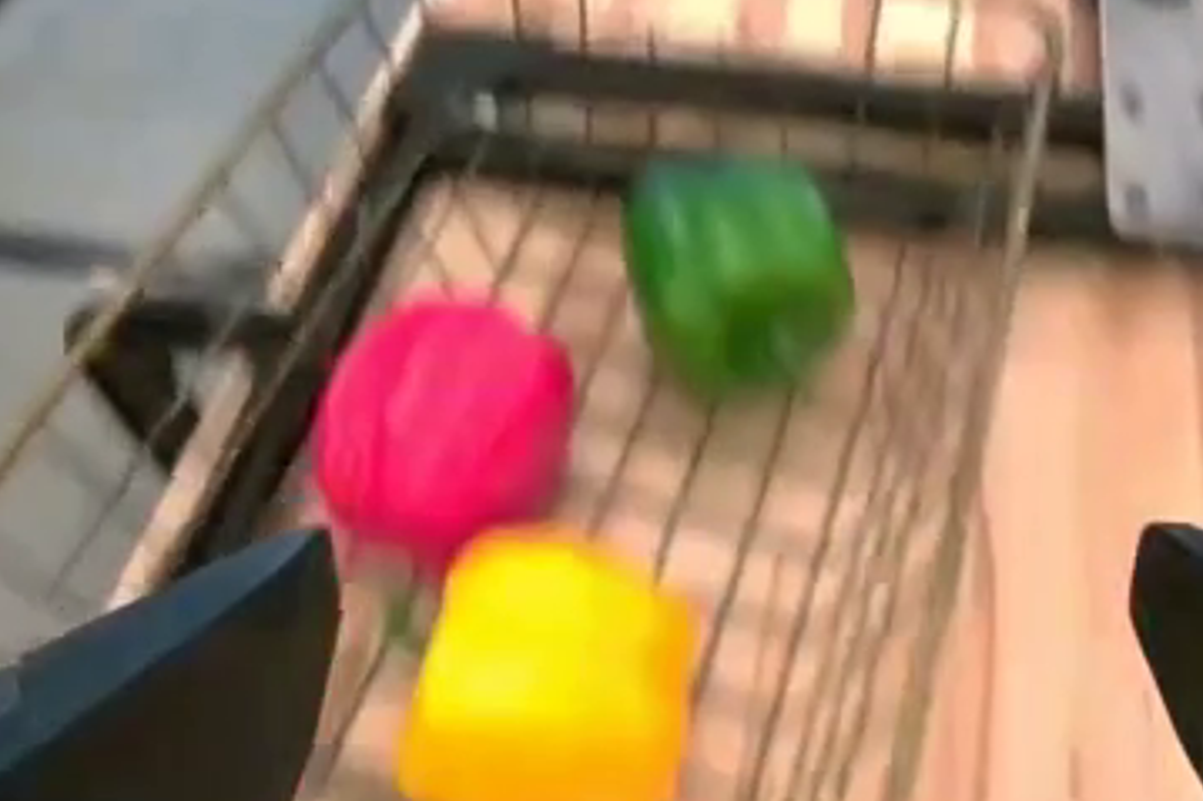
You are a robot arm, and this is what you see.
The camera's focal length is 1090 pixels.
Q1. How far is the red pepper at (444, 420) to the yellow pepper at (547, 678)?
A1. 3.4 inches

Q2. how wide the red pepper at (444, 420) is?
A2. 3.1 inches

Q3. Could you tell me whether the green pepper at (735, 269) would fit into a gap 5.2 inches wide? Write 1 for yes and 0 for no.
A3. 1

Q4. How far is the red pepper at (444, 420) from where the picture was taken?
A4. 12.6 inches

